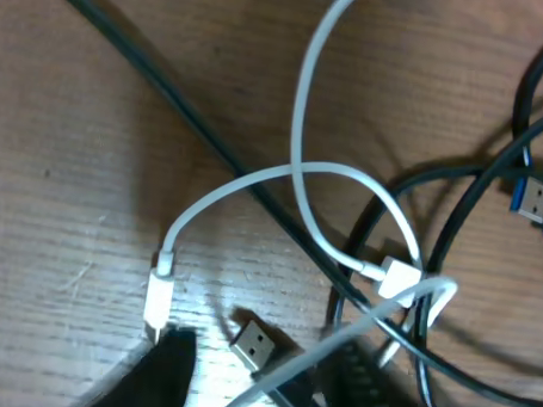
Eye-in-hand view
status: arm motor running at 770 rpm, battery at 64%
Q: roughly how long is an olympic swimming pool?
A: 50 metres
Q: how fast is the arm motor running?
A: 770 rpm
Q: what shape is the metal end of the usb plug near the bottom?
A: it's a flat rectangle.
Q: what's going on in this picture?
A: a bunch of white and black cables are lying tangled across a brown wood surface, with blurry dark gripper tips at the bottom edge.
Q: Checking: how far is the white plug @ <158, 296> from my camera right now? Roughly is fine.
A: 5 inches
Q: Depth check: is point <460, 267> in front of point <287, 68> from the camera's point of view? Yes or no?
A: no
